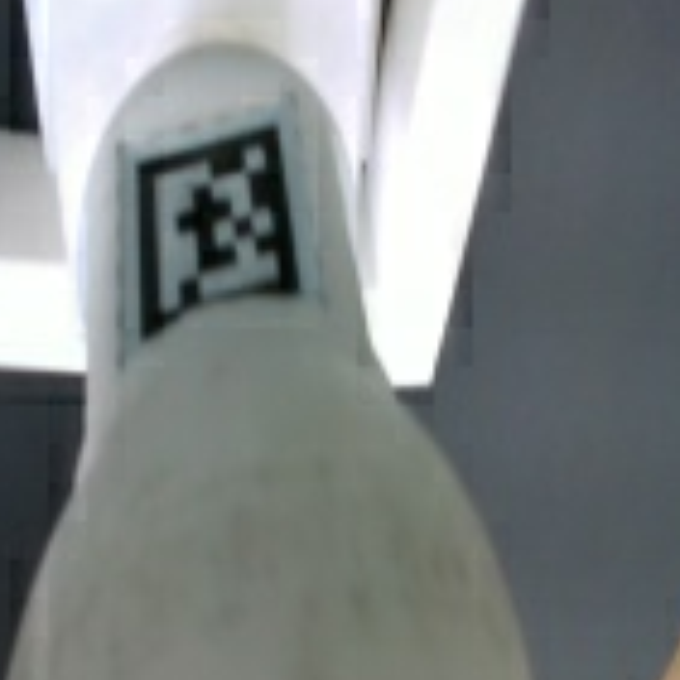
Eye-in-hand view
camera-to-square tag at <209, 238> distance - 11.0 centimetres
viewer distance to the spot at pixel <84, 639> - 7.8 centimetres
range offset the spot at pixel <561, 267> behind the spot at pixel <224, 243> - 13.1 centimetres
the spot at pixel <600, 494>-the spot at pixel <455, 132> closer to camera - the spot at pixel <455, 132>
measured depth of the spot at pixel <585, 16> - 20.6 centimetres
